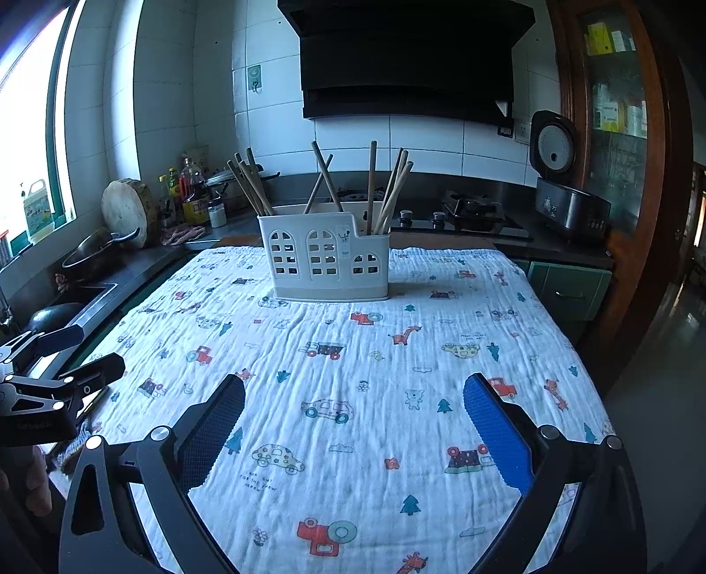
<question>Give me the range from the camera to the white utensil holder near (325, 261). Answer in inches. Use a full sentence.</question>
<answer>The white utensil holder near (325, 261) has a depth from the camera of 15.7 in.</answer>
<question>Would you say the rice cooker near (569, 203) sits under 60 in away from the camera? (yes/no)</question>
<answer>Yes</answer>
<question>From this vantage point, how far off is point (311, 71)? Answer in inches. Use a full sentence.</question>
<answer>The camera sees point (311, 71) at a depth of 32.0 in.</answer>
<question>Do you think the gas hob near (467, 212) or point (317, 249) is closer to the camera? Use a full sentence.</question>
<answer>For the gas hob near (467, 212) versus point (317, 249), closer to the camera is point (317, 249).</answer>
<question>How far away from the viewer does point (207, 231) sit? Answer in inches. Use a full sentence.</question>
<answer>From where the picture was taken, point (207, 231) is about 35.2 in away.</answer>
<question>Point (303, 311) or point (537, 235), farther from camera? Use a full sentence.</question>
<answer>Of point (303, 311) and point (537, 235), the camera is farther from point (537, 235).</answer>
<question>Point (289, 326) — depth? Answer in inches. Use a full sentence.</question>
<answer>In this image, the depth of point (289, 326) is roughly 14.9 in.</answer>
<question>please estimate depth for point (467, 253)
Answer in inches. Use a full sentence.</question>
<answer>In camera coordinates, point (467, 253) has a depth of 22.9 in.</answer>
